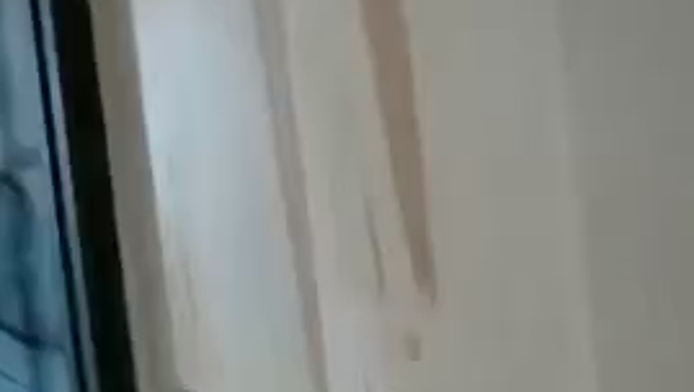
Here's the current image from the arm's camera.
Is the point at column 339, row 354 further back in the scene than the point at column 94, row 341? True or false? False
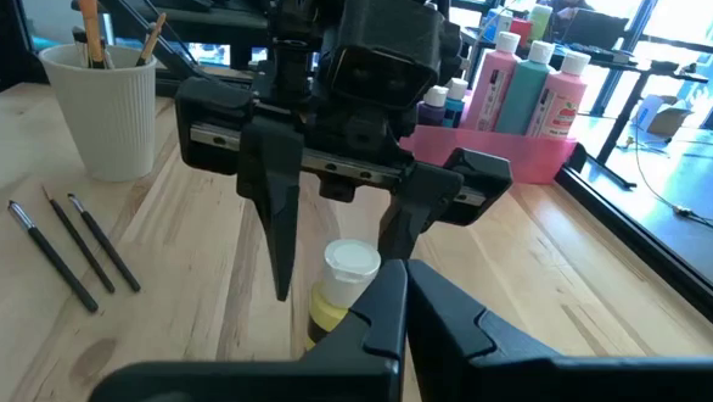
Is the point at column 639, row 16 further back in the scene than the point at column 486, row 77? True or false? True
